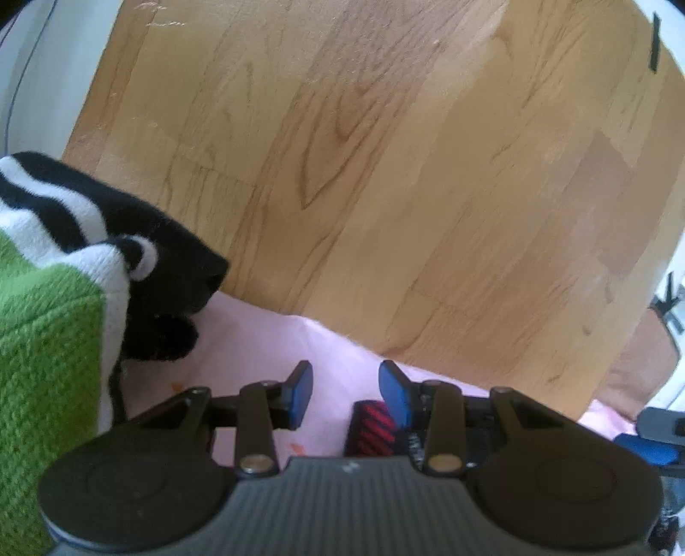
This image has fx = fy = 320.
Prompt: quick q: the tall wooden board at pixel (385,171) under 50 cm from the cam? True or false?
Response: true

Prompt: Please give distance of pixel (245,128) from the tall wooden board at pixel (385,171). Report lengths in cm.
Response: 12.1

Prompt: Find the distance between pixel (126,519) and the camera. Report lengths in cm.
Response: 3.5

